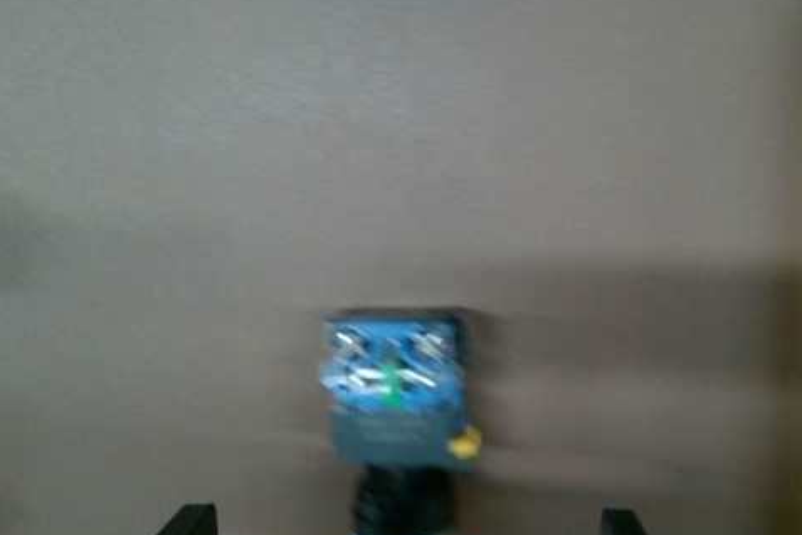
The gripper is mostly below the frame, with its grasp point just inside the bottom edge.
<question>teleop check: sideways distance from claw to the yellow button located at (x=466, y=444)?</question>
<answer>right by 1.3 centimetres</answer>
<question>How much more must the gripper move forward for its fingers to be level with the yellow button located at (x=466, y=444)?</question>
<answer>around 1.1 centimetres</answer>
